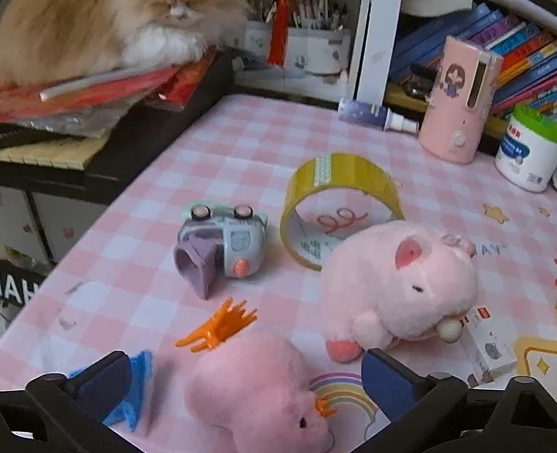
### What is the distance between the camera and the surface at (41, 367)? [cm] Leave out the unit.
19.8

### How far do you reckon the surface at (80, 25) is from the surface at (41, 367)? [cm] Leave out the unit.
44.1

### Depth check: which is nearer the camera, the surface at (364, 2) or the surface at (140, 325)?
surface at (140, 325)

